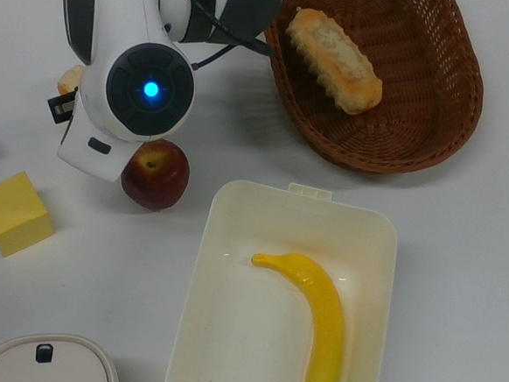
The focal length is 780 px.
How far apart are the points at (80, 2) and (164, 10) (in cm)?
6.7
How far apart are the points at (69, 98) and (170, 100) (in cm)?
30.7
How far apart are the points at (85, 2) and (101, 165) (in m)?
0.176
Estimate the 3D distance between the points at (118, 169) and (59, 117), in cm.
12.0
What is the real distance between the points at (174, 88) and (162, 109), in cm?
1.9
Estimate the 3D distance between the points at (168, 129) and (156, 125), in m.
0.014
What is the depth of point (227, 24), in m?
0.643
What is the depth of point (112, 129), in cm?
62.2
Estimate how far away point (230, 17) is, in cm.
63.7
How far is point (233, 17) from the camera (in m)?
0.638
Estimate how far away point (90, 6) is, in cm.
61.3
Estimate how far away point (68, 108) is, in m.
0.828
